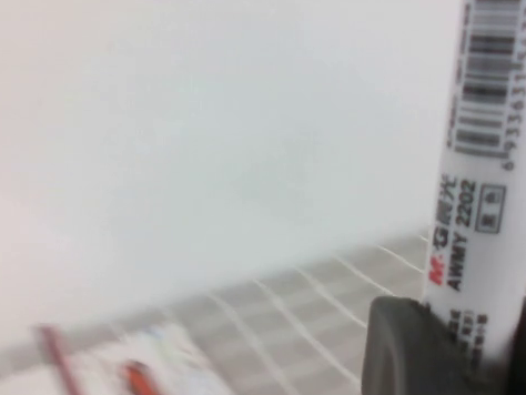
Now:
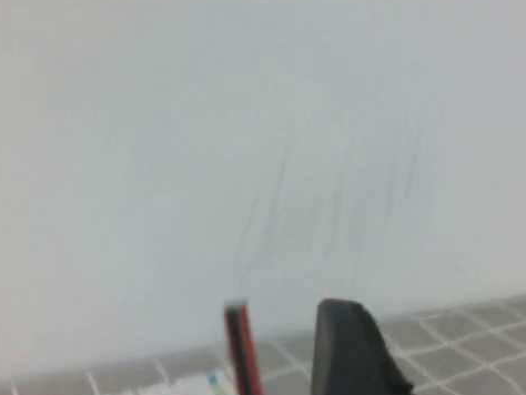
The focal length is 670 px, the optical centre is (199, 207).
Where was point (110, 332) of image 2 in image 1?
[65, 307]
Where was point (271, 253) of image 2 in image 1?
[192, 229]
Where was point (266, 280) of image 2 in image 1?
[193, 250]
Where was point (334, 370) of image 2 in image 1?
on the gripper
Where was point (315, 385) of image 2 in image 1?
on the gripper
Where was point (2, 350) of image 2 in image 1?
out of view
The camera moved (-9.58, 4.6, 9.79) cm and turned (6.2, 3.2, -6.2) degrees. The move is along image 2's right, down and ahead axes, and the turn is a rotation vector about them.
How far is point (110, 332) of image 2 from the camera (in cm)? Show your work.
Match in image 1: (65, 307)
Lens distortion: small
With the camera's turn undone = (65, 307) rotated by (-6.2, -3.2, 6.2) degrees = (8, 367)
Disparity in x = 8 - 110 = -102 px
Pixels from centre = 8 - 199 = -191 px
Depth = (focal length * move right - pixels from centre * move ahead) / disparity = (670 * (-9.58) - (-191) * 9.79) / (-102) = (-6418.6 - (-1869.89)) / (-102) = -4548.71 / (-102) = 44.6 cm
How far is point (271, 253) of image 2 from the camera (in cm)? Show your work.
Match in image 1: (192, 229)
Lens distortion: small
With the camera's turn undone = (192, 229) rotated by (-6.2, -3.2, 6.2) degrees = (148, 299)
Disparity in x = 148 - 271 = -123 px
Pixels from centre = 148 - 199 = -51 px
Depth = (focal length * move right - pixels from centre * move ahead) / disparity = (670 * (-9.58) - (-51) * 9.79) / (-123) = (-6418.6 - (-499.29)) / (-123) = -5919.31 / (-123) = 48.1 cm
